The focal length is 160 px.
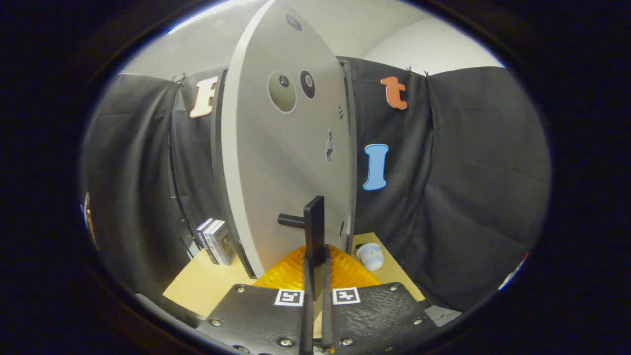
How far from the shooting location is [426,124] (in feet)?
2.615

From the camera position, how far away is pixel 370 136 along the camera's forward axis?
2.774 feet

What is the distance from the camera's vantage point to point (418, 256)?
0.991m

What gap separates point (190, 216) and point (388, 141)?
137.9cm

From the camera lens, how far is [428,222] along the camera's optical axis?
0.920m

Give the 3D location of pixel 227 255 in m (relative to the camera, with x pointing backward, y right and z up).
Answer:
(-0.667, -0.476, -0.423)

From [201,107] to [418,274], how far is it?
2076 mm

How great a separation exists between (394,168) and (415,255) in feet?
2.773

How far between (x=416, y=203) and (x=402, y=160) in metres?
0.376

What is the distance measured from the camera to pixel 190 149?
735 millimetres

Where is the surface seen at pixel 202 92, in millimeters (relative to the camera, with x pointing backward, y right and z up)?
(-640, -717, 652)

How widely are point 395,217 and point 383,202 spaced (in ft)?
0.582

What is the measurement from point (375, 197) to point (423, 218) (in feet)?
1.471

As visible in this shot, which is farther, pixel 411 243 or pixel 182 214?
pixel 411 243

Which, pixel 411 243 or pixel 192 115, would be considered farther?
pixel 411 243

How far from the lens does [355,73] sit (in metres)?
0.707

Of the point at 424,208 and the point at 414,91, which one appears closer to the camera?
the point at 414,91

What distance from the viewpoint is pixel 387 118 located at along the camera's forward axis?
2.660 feet

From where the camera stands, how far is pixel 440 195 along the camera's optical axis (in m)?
0.808

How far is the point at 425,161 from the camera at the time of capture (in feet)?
2.891

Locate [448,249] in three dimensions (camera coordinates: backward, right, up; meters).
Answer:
(-0.695, 0.825, -0.474)
